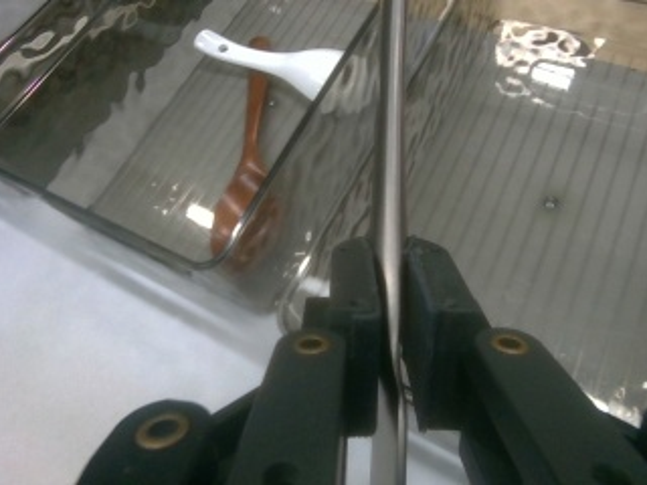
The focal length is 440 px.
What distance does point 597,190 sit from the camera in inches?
9.05

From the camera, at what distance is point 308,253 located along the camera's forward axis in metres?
0.244

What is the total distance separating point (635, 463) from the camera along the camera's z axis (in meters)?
0.045

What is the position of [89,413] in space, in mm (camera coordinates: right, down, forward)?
(-123, 90, 237)

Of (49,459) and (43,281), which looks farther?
(43,281)

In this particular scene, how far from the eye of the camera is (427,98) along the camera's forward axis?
0.222m

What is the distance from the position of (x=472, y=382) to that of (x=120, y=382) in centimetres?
22.4

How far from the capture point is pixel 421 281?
3.18 inches

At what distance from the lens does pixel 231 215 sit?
0.789 feet

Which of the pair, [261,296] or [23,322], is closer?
[261,296]

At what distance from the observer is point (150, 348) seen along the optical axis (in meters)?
0.245

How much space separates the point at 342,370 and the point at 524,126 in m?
0.241

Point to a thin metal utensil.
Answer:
(389, 152)

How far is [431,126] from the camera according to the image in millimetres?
247

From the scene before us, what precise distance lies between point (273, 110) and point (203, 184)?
2.70 inches

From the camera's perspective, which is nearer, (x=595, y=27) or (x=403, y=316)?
(x=403, y=316)

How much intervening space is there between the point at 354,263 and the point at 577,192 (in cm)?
19.6

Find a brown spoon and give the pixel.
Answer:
(245, 192)

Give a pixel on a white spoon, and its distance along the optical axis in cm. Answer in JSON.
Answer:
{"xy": [273, 59], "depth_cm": 29.3}

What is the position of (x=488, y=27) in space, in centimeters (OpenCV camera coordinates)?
(11.0, -14.4, 28.7)
